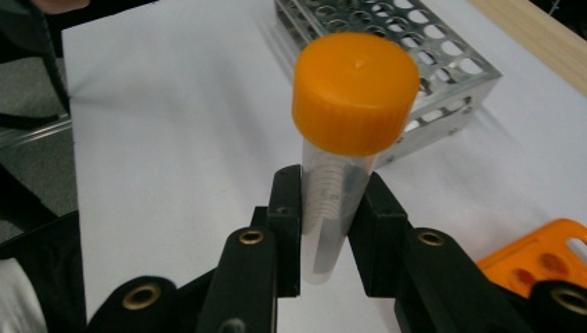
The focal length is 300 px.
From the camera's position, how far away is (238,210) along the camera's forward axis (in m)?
0.273

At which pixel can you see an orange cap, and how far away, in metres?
(355, 92), 0.044 metres

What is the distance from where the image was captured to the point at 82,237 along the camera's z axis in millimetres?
272

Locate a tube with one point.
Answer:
(332, 208)

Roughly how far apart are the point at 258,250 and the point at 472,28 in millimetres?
414

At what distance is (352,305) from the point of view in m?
0.229

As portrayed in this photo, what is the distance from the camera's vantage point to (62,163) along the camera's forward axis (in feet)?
3.825

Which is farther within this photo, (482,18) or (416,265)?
(482,18)

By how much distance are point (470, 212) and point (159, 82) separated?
0.355 metres

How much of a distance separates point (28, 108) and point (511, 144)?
5.651 ft

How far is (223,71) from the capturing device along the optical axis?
0.357m

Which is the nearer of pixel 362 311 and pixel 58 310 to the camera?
pixel 362 311

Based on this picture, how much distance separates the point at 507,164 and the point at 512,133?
0.036 metres

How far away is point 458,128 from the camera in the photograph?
0.286 metres

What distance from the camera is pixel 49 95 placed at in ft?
4.386

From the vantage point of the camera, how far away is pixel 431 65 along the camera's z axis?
0.782 feet

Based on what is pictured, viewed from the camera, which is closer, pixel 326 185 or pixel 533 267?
pixel 326 185

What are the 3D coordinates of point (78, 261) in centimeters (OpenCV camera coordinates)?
(-26.6, 11.6, 36.9)

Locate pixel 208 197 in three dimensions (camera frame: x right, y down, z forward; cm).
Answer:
(-7.9, 2.8, 28.1)
